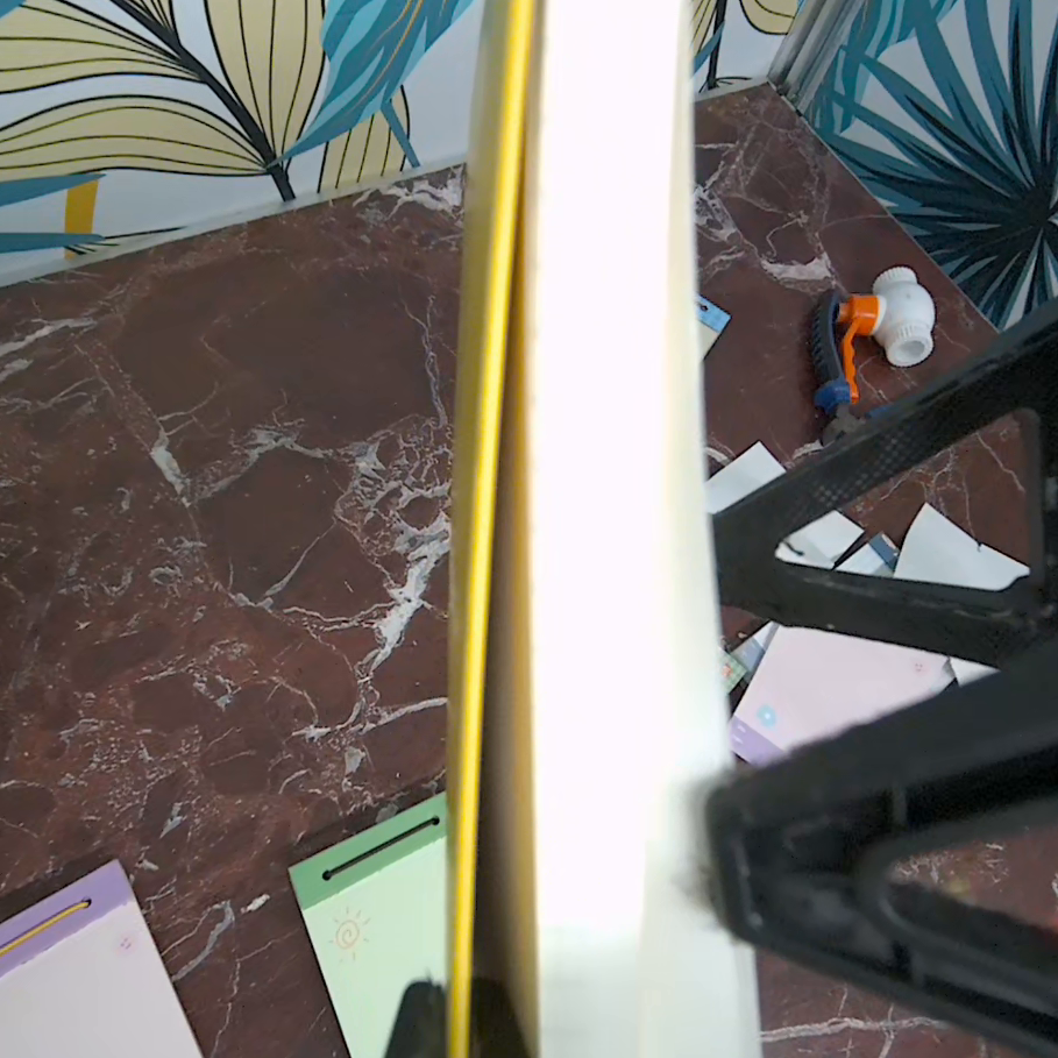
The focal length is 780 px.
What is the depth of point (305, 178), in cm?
60.0
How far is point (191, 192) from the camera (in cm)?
55.9
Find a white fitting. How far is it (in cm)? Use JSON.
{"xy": [906, 305], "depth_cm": 58.8}
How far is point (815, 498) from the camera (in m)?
0.144
